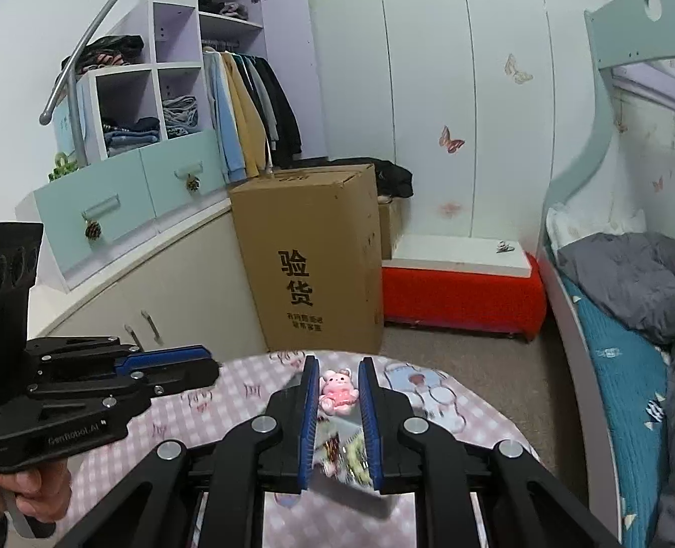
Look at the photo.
the cardboard box at column 308, row 254 to the point at column 227, row 207 dist:
34 cm
the cardboard box at column 308, row 254 camera depth:
101 cm
how much farther the point at column 249, row 76 is than the point at column 261, row 490:
103 cm
Euclidean distance the point at column 257, row 50 to the point at column 341, row 249:
118 cm
